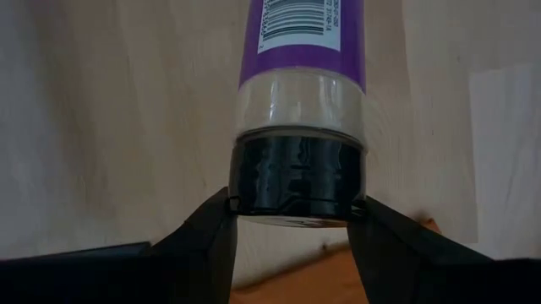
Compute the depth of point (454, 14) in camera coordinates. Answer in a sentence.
It's about 7.7 inches away.
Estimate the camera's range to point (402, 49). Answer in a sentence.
I'd estimate 8.0 inches.
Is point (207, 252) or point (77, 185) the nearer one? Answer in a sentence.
Point (207, 252) is nearer.
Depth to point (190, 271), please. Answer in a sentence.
The depth is 1.9 inches.
